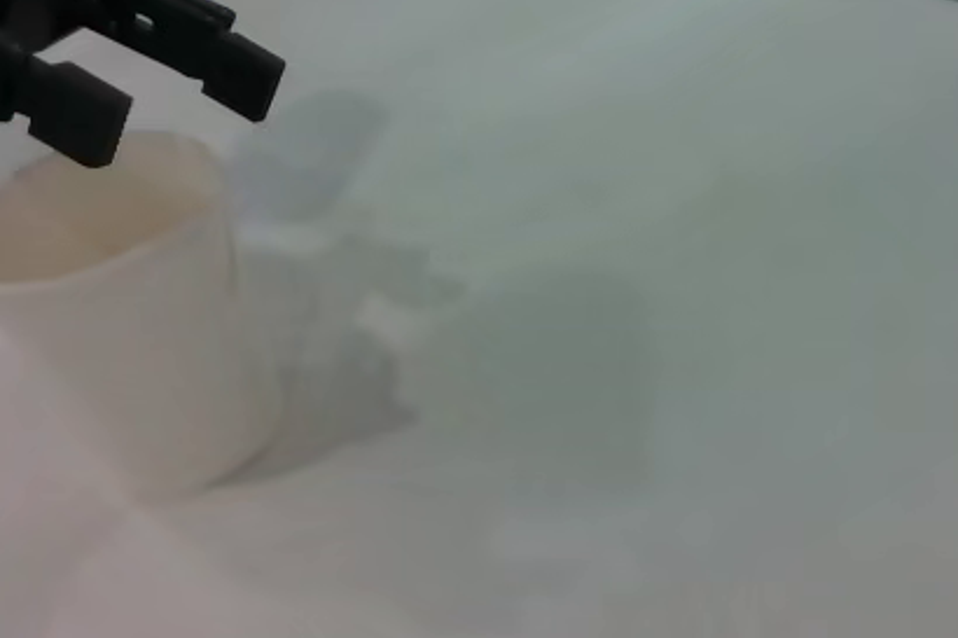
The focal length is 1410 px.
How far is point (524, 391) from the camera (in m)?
0.412
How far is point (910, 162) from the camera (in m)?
0.480
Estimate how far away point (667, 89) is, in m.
0.552
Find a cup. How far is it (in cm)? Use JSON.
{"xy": [106, 269], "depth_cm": 35.0}
